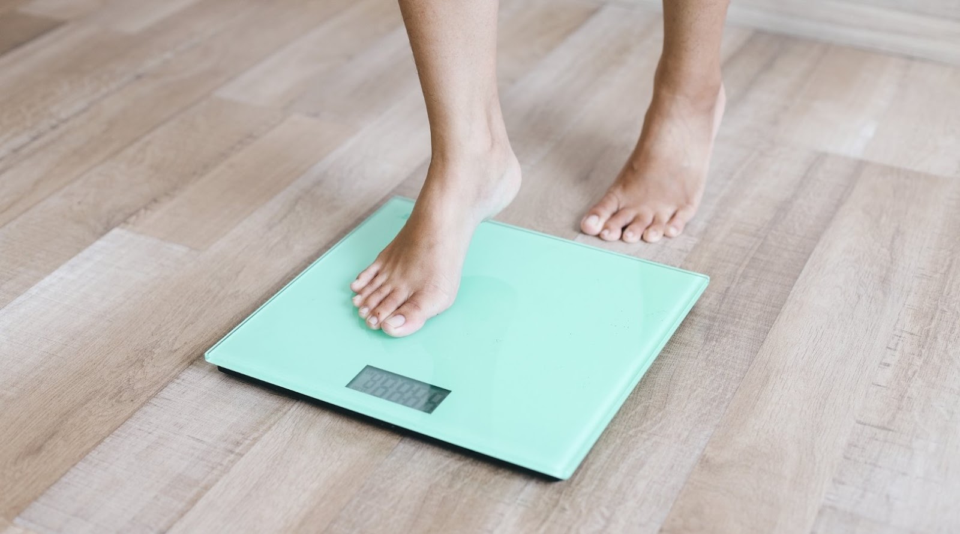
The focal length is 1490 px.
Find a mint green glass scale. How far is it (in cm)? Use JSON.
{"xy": [483, 348], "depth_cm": 120.1}
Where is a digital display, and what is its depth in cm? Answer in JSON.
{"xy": [398, 389], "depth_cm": 116.6}
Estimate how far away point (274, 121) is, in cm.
160.6
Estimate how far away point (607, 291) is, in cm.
125.8
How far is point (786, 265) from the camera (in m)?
1.322
